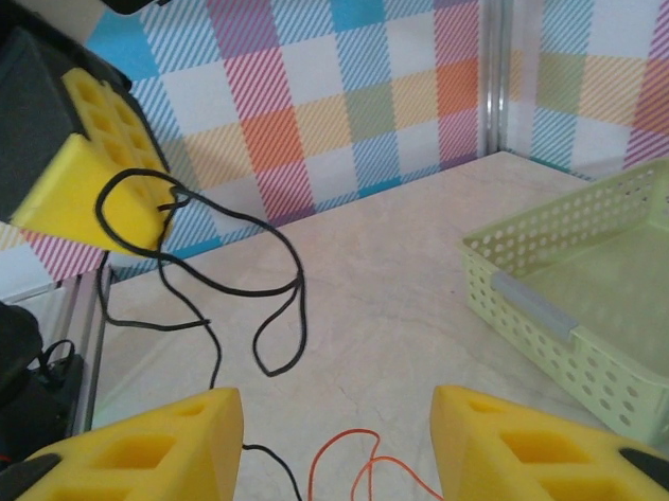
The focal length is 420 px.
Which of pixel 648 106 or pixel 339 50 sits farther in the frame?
pixel 339 50

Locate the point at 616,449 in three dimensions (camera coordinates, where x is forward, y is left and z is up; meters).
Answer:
(0.063, -0.042, -0.030)

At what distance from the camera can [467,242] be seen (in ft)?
1.326

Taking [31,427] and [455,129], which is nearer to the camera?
[31,427]

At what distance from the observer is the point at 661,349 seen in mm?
351

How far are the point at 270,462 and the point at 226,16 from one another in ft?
1.794

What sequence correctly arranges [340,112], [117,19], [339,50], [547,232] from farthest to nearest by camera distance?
[340,112]
[339,50]
[117,19]
[547,232]

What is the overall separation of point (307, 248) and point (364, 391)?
26.5cm

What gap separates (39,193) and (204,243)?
59.1cm

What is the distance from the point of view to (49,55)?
129mm

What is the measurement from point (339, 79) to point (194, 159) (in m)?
0.259

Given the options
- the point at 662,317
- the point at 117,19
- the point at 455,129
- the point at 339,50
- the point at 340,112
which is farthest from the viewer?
the point at 455,129

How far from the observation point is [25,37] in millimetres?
124

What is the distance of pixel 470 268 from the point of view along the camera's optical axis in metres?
0.397

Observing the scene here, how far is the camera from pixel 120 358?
1.519ft

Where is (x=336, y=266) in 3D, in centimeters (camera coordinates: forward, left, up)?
(54.3, -0.3, -2.1)

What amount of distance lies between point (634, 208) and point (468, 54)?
15.58 inches

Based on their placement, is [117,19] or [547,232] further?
[117,19]

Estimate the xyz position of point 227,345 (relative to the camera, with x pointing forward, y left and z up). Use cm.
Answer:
(45.2, 11.7, -10.4)

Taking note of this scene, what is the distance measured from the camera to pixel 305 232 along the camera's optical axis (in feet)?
2.085

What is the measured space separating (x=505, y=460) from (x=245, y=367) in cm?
38.9

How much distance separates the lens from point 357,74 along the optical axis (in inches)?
26.17

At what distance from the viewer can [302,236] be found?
62.5 cm
